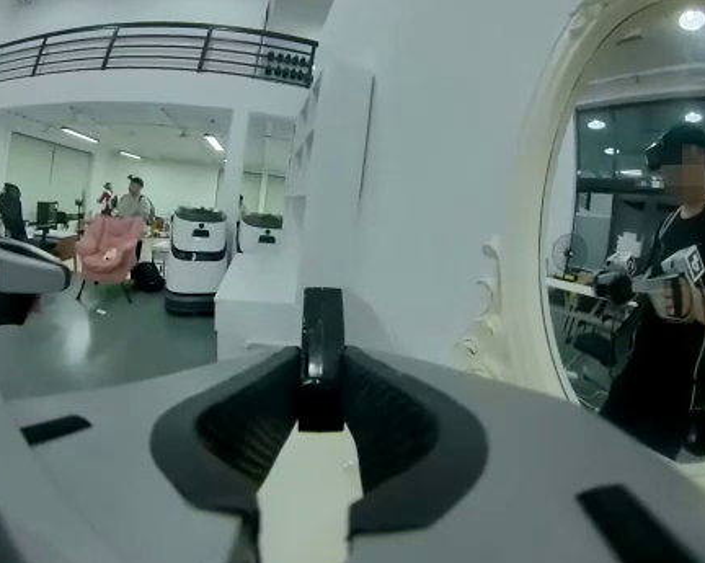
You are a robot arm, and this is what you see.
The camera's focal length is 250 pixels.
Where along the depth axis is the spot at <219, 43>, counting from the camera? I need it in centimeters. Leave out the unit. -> 198.7
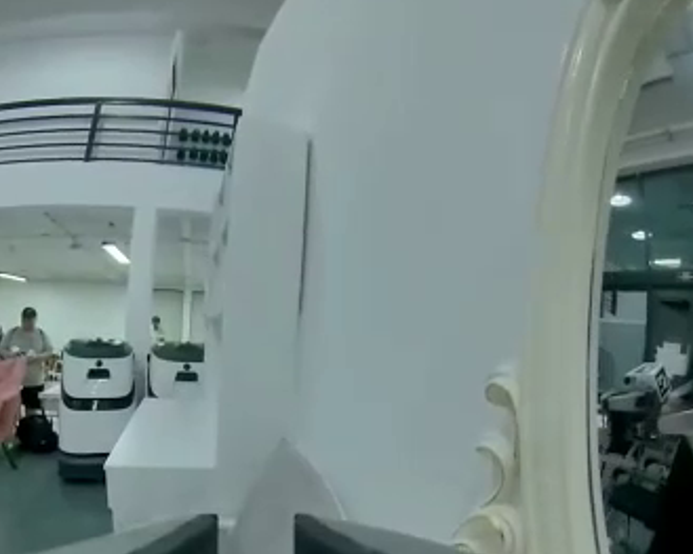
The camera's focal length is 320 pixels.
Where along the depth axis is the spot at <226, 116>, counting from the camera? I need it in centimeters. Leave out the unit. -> 341.4
